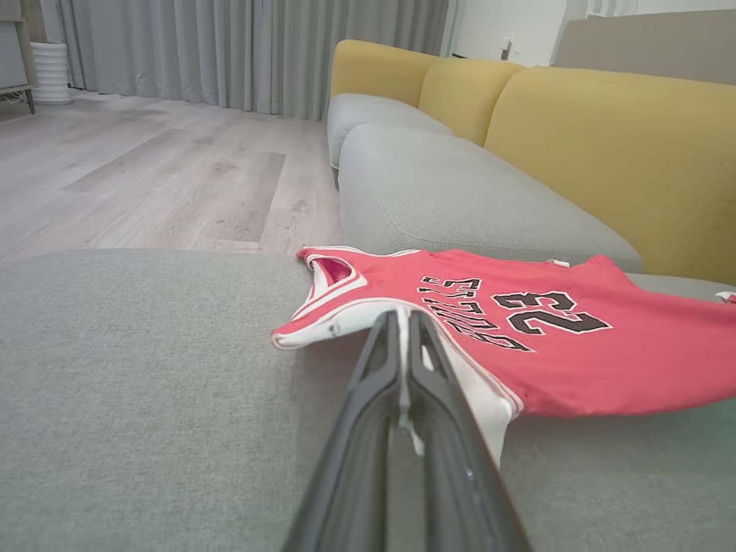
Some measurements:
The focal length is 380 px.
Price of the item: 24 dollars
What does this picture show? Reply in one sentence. A gripper is at the edge of a red sleeveless jersey lying on a grey cushioned surface, with a grey and yellow sofa, a wooden floor and grey curtains behind it.
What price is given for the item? 24 dollars
What's the camera-distance offset of the yellow backrest seen at [662, 154] beyond the garment seen at [563, 346] (cm)? A rough figure will do. 47 cm
Pixel [221, 80] is how far from the camera (cm)? A rough figure will do. 323 cm
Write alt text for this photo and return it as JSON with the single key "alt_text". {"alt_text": "A dark gripper reaching a red basketball jersey spread on a grey sofa with yellow backrests"}
